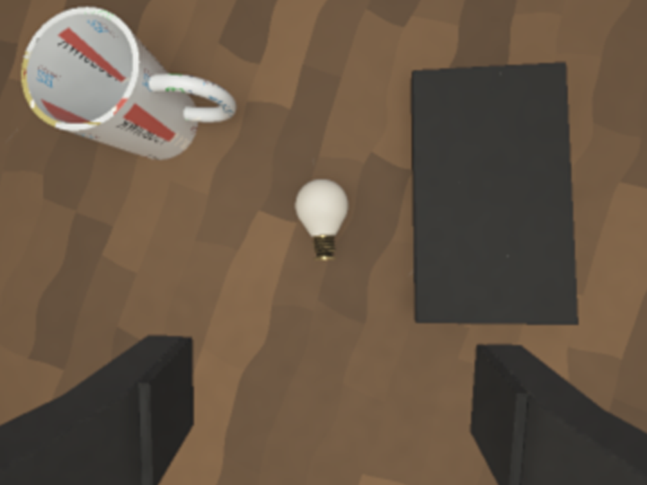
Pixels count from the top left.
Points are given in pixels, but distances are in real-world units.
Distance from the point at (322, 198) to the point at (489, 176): 114 millimeters
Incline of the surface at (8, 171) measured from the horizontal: 0 deg
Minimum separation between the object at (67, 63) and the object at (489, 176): 122 millimeters
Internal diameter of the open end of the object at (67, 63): 68 millimeters
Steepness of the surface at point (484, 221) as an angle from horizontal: 0 deg
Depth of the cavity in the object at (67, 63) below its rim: 87 millimeters
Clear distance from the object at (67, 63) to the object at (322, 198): 70 millimeters
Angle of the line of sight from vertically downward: 9 deg
